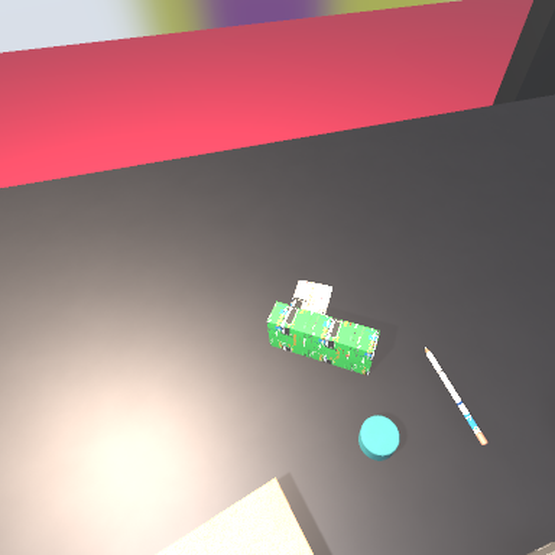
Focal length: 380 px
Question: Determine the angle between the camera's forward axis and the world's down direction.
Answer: 39 degrees

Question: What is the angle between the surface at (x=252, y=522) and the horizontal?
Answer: 0 degrees

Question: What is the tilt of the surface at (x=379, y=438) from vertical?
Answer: 90 degrees

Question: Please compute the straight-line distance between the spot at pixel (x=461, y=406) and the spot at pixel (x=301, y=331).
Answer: 0.216 meters

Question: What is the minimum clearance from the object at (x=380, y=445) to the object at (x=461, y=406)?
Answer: 0.090 meters

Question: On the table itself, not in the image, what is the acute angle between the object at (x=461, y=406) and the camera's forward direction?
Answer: 13 degrees

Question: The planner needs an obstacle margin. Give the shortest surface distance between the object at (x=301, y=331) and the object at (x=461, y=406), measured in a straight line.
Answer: 0.071 meters

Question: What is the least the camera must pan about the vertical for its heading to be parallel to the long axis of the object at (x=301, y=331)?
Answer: 65 degrees

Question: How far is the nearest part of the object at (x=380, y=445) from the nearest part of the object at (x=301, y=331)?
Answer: 0.059 meters

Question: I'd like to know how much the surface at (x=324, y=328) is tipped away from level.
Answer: 1 degree

